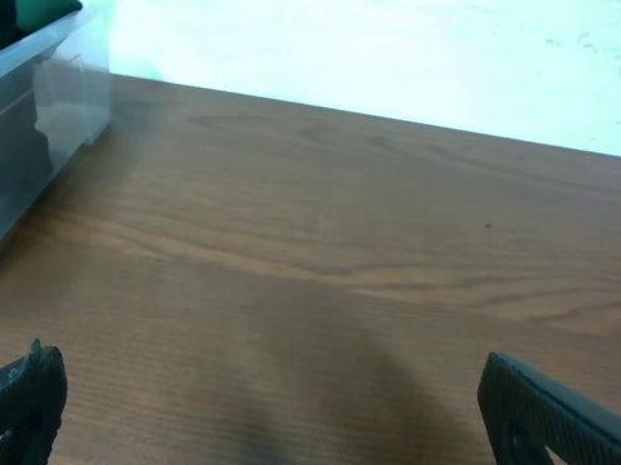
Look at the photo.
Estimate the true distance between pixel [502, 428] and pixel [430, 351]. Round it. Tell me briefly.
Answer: Best guess: 9 inches.
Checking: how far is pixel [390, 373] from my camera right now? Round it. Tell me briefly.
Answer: 11 inches.
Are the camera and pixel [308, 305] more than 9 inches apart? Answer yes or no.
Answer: yes
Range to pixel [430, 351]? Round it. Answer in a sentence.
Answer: It's 12 inches away.
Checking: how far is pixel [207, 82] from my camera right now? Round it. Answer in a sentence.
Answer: The depth is 23 inches.
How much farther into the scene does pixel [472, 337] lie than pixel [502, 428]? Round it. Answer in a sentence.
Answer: Pixel [472, 337] is farther by 9 inches.
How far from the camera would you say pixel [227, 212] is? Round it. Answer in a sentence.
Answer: It's about 15 inches away.
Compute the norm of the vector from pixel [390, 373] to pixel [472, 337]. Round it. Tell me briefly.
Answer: Estimated: 3 inches.
